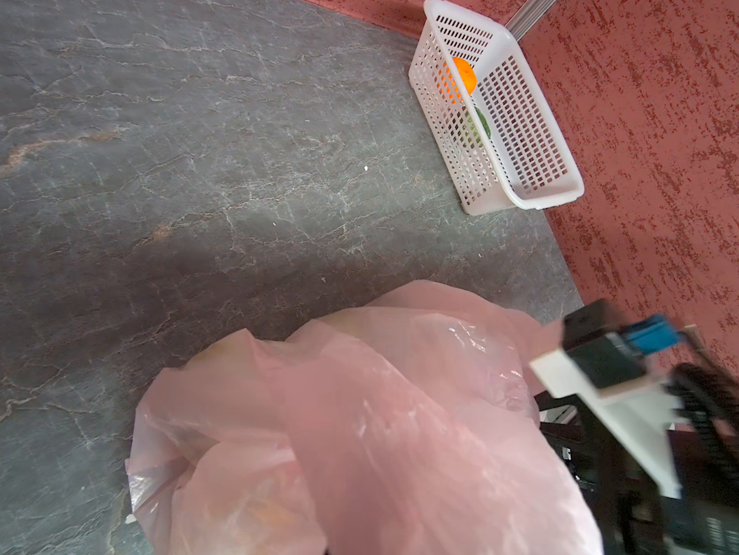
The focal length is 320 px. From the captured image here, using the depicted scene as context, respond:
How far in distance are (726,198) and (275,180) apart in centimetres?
72.5

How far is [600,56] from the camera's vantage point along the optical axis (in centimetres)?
64.0

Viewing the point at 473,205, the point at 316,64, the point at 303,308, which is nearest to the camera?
the point at 303,308

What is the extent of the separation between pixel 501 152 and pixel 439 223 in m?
0.285

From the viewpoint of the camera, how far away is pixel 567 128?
707 millimetres

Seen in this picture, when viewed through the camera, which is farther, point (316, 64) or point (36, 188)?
point (316, 64)

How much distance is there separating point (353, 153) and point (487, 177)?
20.4 centimetres

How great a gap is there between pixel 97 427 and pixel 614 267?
2.789 ft

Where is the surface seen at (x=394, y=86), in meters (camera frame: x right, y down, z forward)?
(0.045, -0.312, 0.568)

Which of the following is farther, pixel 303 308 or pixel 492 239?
pixel 492 239

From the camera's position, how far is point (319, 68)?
19.03 inches

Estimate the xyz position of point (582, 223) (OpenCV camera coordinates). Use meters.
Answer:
(0.474, -0.113, 0.712)

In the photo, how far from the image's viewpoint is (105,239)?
283mm

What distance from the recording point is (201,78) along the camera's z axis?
37.9cm

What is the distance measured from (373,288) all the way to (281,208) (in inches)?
5.59

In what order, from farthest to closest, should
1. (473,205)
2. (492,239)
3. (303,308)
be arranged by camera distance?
1. (492,239)
2. (473,205)
3. (303,308)

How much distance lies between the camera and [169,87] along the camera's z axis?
0.355 meters

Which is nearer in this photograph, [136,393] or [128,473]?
[128,473]

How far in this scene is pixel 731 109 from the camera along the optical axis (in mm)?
513

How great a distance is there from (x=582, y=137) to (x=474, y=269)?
0.423 meters

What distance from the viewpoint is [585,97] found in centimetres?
67.2

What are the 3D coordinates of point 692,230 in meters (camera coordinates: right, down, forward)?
(0.583, -0.079, 0.573)

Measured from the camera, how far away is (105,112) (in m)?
0.314
